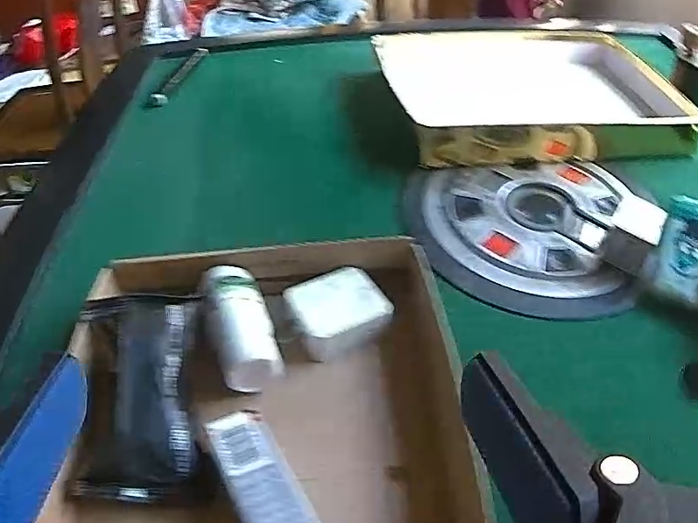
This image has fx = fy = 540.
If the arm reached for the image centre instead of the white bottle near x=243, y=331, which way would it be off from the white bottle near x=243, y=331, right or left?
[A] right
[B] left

A

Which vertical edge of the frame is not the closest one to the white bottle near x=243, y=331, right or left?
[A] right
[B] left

A

